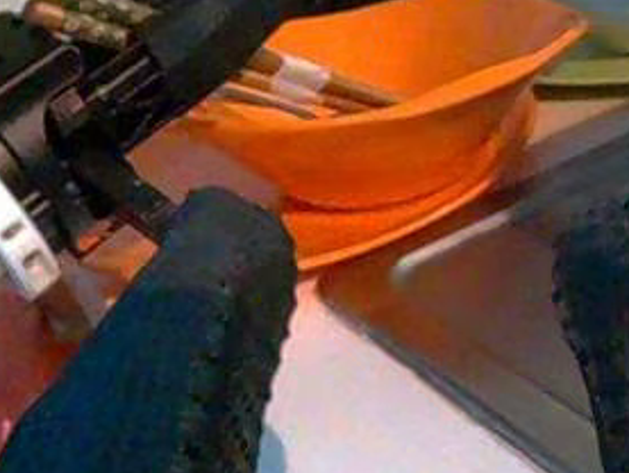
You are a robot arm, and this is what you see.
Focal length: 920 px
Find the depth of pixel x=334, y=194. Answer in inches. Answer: Roughly 14.0 in
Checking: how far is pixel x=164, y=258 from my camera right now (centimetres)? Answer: Roughly 8.8 cm
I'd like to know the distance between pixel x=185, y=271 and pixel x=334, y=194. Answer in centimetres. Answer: Roughly 27.3 cm
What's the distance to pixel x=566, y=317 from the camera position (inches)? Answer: Roughly 4.0 in
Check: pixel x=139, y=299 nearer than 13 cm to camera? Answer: Yep
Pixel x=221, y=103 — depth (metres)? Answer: Roughly 0.324 m
